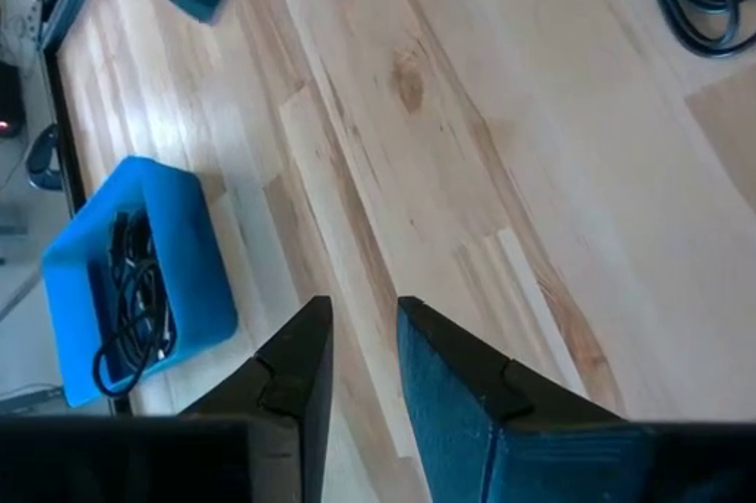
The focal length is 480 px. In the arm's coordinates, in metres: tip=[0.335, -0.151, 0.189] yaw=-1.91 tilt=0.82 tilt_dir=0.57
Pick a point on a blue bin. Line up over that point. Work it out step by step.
Blue bin: pixel (148, 186)
Where the gripper would land: (566, 311)
Gap right in the picture ≈ -0.310 m
Gap up in the picture ≈ 0.105 m
Picture right, in the arm's axes = (cos(yaw), sin(yaw)) = (cos(-1.91), sin(-1.91)) = (-0.333, -0.943)
Picture up, in the arm's axes = (-sin(yaw), cos(yaw)) = (0.943, -0.333)
Move = gap right × picture right + gap up × picture up = -0.310 × (-0.333, -0.943) + 0.105 × (0.943, -0.333) = (0.202, 0.257) m
Goal = tip + move = (0.335, -0.151) + (0.202, 0.257) = (0.537, 0.106) m
Distance to move = √(0.202² + 0.257²) = 0.327 m
Lined up already (within 0.02 m)? 0.327 ≥ 0.02, so no
